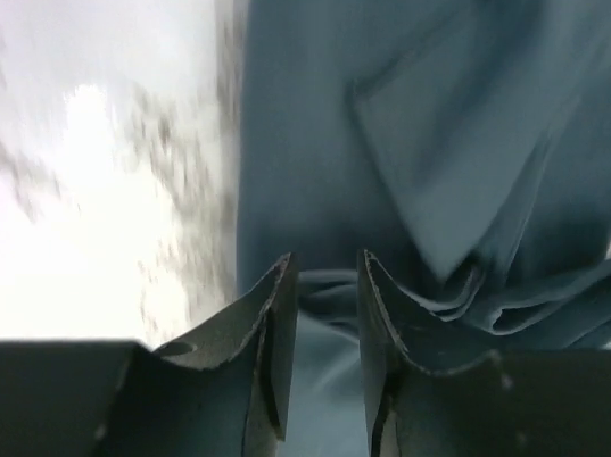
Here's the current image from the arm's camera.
Query: Is 5.9 inches more than the distance from the fingertips to the cloth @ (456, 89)?
Result: Yep
